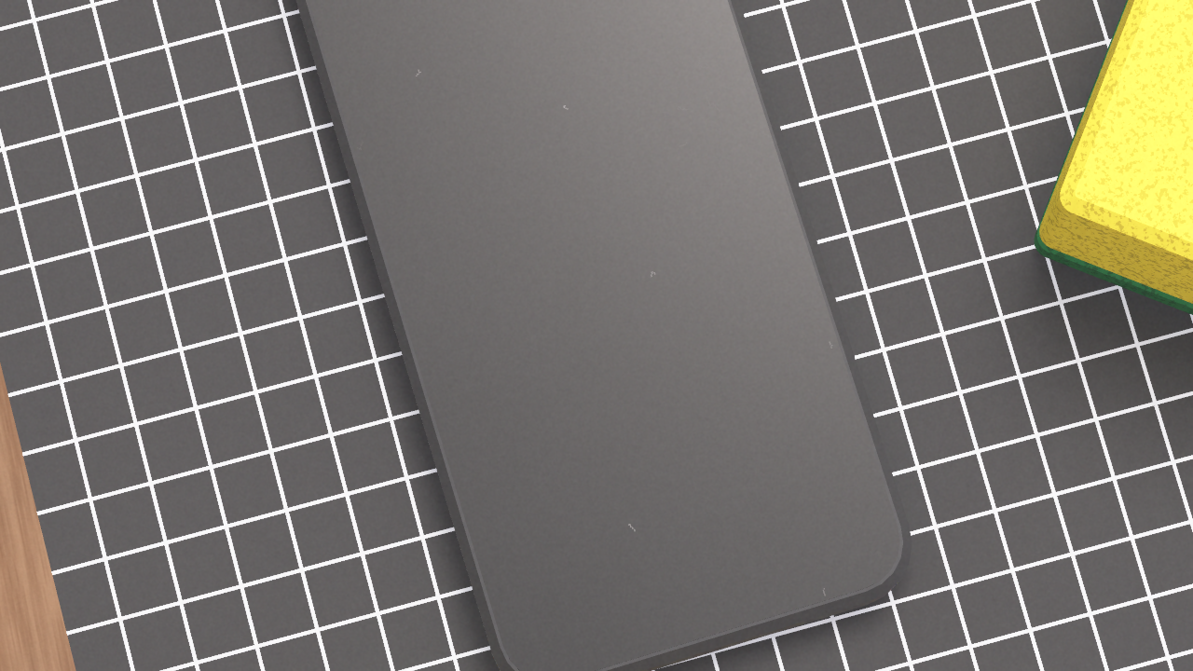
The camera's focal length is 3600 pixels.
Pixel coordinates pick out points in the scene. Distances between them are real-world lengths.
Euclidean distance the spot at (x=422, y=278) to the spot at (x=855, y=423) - 2.8 in
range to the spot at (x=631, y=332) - 22.4 in
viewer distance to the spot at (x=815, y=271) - 22.5 in
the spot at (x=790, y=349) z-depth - 22.4 in
